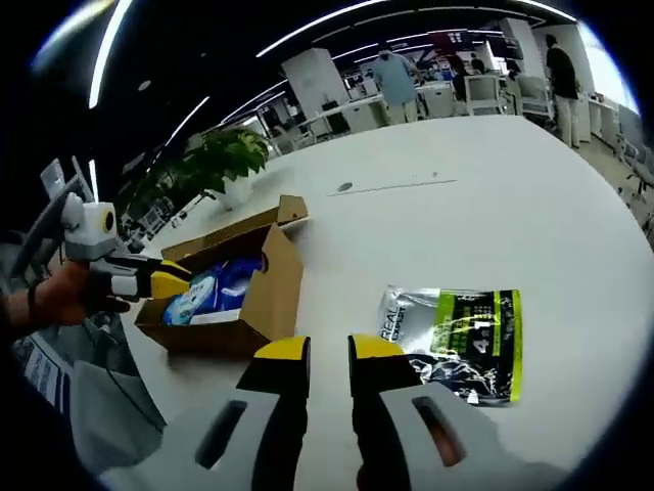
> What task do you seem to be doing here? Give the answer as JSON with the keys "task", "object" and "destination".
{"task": "packing", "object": "shiny packet", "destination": "cardboard box"}
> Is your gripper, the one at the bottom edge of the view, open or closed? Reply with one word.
Open
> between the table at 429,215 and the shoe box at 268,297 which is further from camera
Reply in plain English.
Of the two, the table at 429,215 and the shoe box at 268,297, the farther is the table.
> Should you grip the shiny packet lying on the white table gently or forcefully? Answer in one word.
Gently
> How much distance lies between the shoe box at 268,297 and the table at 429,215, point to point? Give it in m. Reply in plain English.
The shoe box at 268,297 and the table at 429,215 are 0.260 metres apart.
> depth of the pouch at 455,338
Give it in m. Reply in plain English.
The estimated depth of the pouch at 455,338 from the camera is 0.160 metres.
